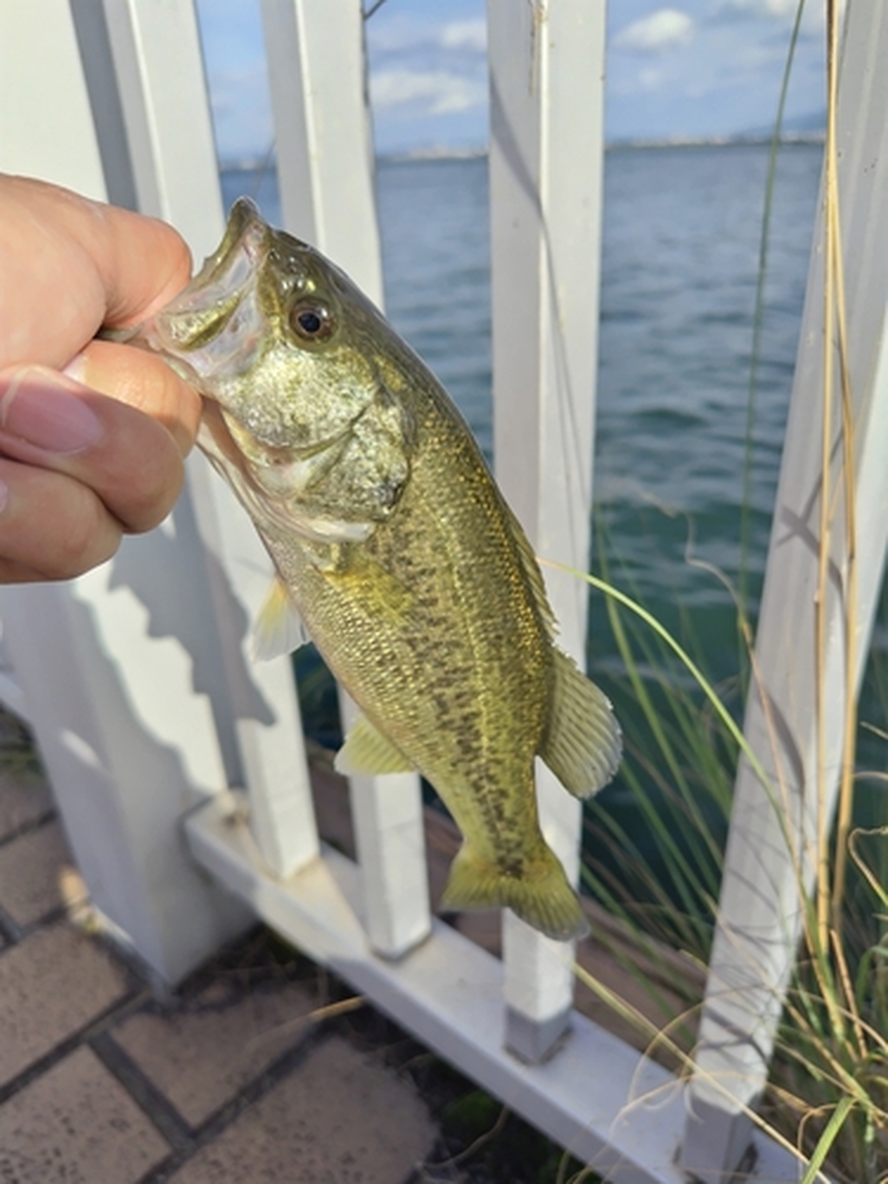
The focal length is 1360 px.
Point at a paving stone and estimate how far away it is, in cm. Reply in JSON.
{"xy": [214, 1043], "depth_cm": 94.9}
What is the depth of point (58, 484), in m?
0.458
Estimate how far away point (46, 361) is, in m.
0.453
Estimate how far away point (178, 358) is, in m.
0.472
